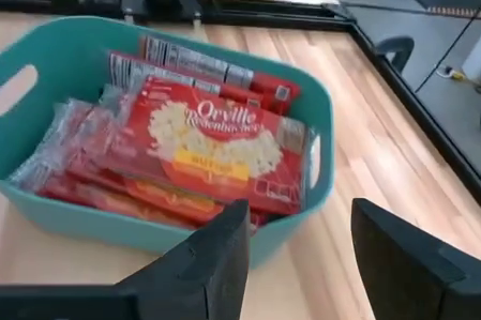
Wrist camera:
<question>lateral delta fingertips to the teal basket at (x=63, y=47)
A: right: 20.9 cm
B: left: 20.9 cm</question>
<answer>B</answer>
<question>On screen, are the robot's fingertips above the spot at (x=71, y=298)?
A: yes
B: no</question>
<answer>A</answer>
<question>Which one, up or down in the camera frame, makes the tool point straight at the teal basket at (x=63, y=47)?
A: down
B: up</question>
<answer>B</answer>
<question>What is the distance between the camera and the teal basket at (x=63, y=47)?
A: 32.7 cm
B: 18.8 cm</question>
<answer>A</answer>
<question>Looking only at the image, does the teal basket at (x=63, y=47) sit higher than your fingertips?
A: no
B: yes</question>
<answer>B</answer>
